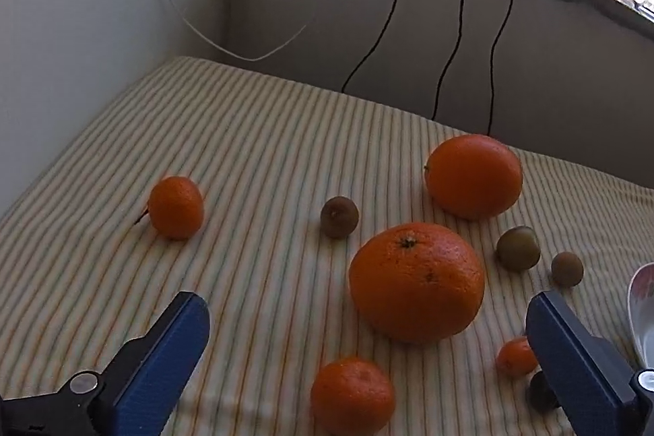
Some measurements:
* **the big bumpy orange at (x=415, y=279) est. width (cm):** 6.9
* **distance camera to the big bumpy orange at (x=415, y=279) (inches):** 7.6
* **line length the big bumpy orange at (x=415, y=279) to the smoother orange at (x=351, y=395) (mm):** 63
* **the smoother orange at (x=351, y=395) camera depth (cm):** 15.7
